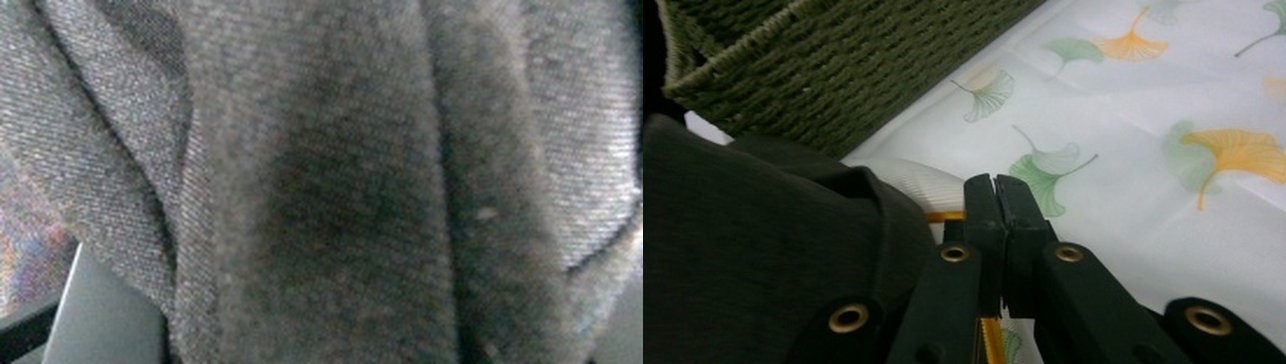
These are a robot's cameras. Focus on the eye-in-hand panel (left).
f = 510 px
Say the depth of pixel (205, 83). approximately 6.0 centimetres
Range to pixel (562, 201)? approximately 6.3 centimetres
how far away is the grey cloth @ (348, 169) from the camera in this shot approximately 5.7 centimetres
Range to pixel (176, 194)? approximately 7.0 centimetres
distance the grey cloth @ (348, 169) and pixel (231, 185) approximately 1.4 centimetres
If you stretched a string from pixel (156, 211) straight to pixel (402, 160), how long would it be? approximately 3.7 centimetres
